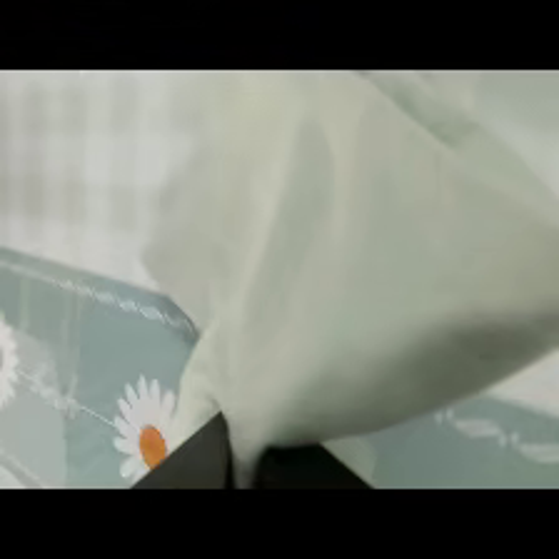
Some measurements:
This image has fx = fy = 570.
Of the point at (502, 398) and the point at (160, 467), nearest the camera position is the point at (160, 467).
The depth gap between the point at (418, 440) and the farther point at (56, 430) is 0.30 m.
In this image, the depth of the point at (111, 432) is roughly 0.54 m.
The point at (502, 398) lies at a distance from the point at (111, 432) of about 0.37 m.
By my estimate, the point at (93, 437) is 0.57 m from the camera.
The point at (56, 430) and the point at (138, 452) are 0.15 m apart.
